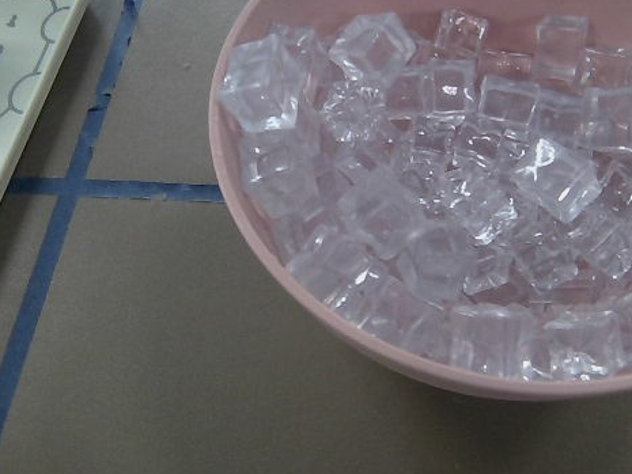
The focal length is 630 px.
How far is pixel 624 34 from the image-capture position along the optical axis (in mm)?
262

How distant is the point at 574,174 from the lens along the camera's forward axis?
22.8 cm

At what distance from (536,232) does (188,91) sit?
0.661ft

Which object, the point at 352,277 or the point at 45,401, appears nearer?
the point at 352,277

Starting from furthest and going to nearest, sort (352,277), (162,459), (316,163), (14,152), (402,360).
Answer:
(14,152) → (162,459) → (316,163) → (352,277) → (402,360)

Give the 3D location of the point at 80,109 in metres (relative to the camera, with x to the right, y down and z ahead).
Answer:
(-0.123, -0.067, 0.339)

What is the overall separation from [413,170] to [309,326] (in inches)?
3.27

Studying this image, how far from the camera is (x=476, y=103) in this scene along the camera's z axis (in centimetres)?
25.3

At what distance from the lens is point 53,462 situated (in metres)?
0.26

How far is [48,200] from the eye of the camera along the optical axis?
1.030ft

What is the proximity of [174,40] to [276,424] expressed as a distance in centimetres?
22.1

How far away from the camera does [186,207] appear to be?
0.31m

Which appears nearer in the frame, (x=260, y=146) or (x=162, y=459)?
(x=260, y=146)

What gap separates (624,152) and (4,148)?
0.29 meters

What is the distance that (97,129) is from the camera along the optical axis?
1.090 ft

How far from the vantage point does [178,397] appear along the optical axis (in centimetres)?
26.5

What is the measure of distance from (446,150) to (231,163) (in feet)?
0.29

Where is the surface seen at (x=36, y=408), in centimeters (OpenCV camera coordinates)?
(-11.4, 7.0, 26.8)

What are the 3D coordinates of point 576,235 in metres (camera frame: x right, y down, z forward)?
(0.095, 0.000, 0.225)

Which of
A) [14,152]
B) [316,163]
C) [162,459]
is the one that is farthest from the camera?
[14,152]

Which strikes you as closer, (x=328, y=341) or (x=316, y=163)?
(x=316, y=163)

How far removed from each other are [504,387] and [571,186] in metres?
0.10

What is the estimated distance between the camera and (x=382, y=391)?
0.849 feet
